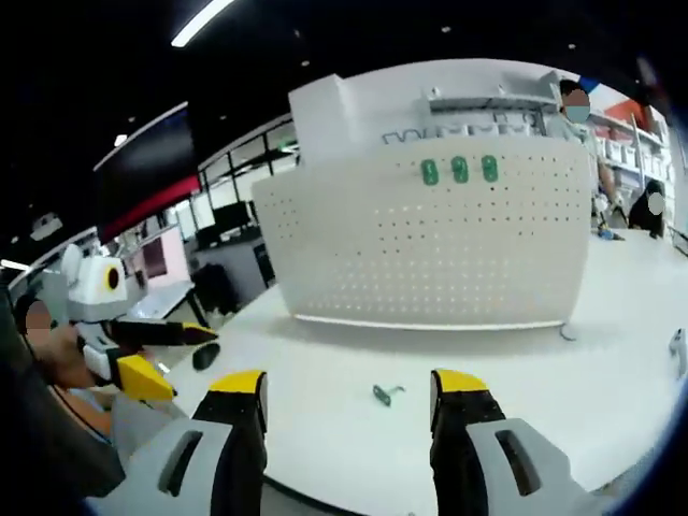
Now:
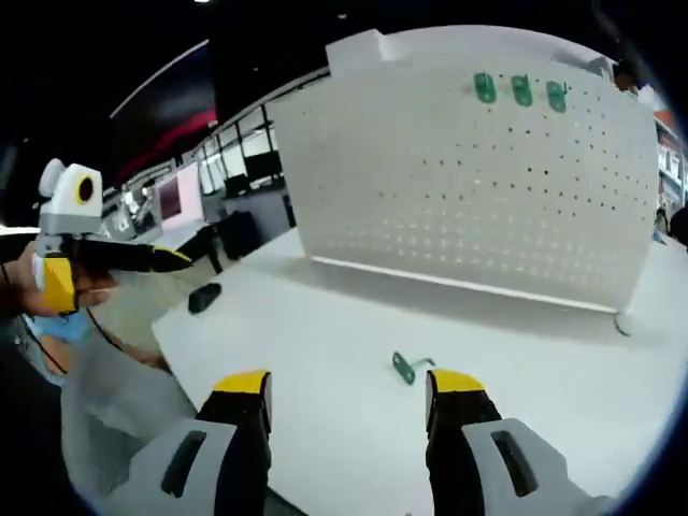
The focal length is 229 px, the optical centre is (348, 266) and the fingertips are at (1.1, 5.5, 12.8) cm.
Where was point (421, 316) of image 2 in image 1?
[394, 356]
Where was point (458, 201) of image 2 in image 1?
[416, 263]
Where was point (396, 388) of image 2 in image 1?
[378, 413]
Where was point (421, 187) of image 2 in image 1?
[384, 254]
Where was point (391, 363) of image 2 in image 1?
[372, 393]
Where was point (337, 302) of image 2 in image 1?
[320, 352]
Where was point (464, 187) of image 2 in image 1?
[420, 251]
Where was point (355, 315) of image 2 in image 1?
[339, 362]
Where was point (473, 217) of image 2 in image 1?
[430, 275]
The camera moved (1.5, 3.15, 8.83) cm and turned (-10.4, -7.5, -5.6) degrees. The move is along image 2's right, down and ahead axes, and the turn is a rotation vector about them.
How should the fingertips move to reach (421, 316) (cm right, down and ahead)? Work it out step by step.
Same point in image 1: (394, 356)
Lens distortion: small
Without the rotation = (394, 356) rotated by (10.4, 7.5, 5.6) degrees = (416, 318)
Disparity in x = 416 - 421 = -5 px, too small to triangulate
Depth ≈ 31.5 cm
Right of the camera ≈ 10.7 cm
Down from the camera ≈ 7.2 cm
Offset = (right, down, depth) - fingertips = (10.7, 7.2, 31.5) - (1.1, 5.5, 12.8) = (9.6, 1.7, 18.7) cm
If I closed now, would that point be between the fingertips? no
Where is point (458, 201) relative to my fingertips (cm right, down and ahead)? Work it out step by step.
Same point in image 1: (416, 263)
Lens distortion: too large to triangulate
Depth ≈ 29.0 cm
Right of the camera ≈ 15.7 cm
Down from the camera ≈ -9.3 cm
Offset = (right, down, depth) - fingertips = (15.7, -9.3, 29.0) - (1.1, 5.5, 12.8) = (14.6, -14.8, 16.2) cm
If I closed now, would that point be between the fingertips? no
